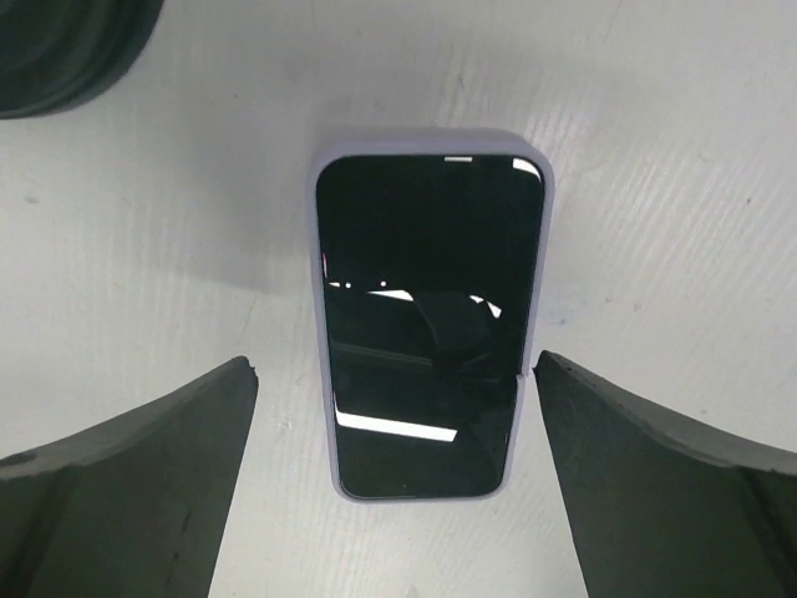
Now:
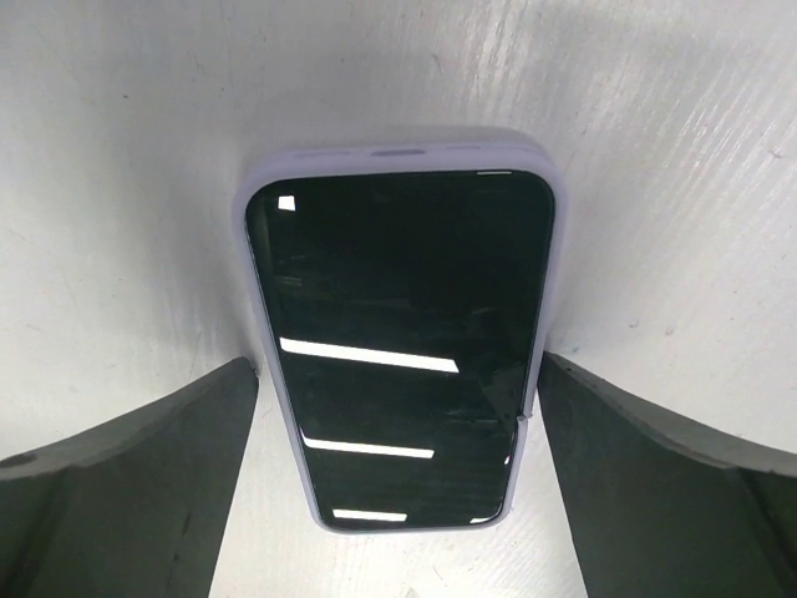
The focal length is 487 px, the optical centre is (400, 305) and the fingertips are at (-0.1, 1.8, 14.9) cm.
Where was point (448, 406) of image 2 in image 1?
[459, 365]
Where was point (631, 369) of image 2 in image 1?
[610, 341]
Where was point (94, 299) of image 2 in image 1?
[174, 261]
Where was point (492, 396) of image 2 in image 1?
[495, 358]
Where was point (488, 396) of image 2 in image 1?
[492, 358]
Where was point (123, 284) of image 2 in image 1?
[201, 249]
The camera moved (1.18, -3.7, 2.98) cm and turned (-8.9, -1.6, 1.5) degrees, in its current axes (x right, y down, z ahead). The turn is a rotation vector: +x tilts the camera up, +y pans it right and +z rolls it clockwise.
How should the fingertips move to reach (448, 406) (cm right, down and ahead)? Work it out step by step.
Same point in image 1: (459, 365)
Lens distortion: small
Corrected for the turn = (459, 365) rotated by (8.9, 1.6, -1.5) degrees = (473, 287)
Disparity in y = 287 − 406 = -119 px
Pixels from centre = 287 − 305 = -18 px
Depth = (focal length × move down − pixels from centre × move ahead) ÷ disparity = (487 × (-3.7) − (-18) × 2.98) ÷ (-119) = (-1801.9 − (-53.64)) ÷ (-119) = -1748.26 ÷ (-119) = 14.7 cm
Right of the camera = (x − centre x) × depth ÷ focal length = (448 − 400) × 14.7 ÷ 487 = 1.4 cm
Down from the camera = (y − centre y) × depth ÷ focal length = (406 − 305) × 14.7 ÷ 487 = 3.0 cm
From the fingertips = (right, down, depth) − fingertips = (1.4, 3.0, 14.7) − (-0.1, 1.8, 14.9) = (1.5, 1.2, -0.2) cm
If I closed now, would that point be between the fingertips? yes
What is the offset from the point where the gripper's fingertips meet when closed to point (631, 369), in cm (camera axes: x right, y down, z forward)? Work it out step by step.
Same point in image 1: (610, 341)
Lens distortion: small
Corrected for the turn = (610, 341) rotated by (8.9, 1.6, -1.5) degrees = (627, 259)
Disparity in y = 259 − 369 = -110 px
Pixels from centre = 259 − 305 = -46 px
Depth = (focal length × move down − pixels from centre × move ahead) ÷ disparity = (487 × (-3.7) − (-46) × 2.98) ÷ (-110) = (-1801.9 − (-137.08)) ÷ (-110) = -1664.82 ÷ (-110) = 15.1 cm
Right of the camera = (x − centre x) × depth ÷ focal length = (631 − 400) × 15.1 ÷ 487 = 7.2 cm
Down from the camera = (y − centre y) × depth ÷ focal length = (369 − 305) × 15.1 ÷ 487 = 2.0 cm
From the fingertips = (right, down, depth) − fingertips = (7.2, 2.0, 15.1) − (-0.1, 1.8, 14.9) = (7.3, 0.2, 0.2) cm
If I closed now, would that point be between the fingertips? no
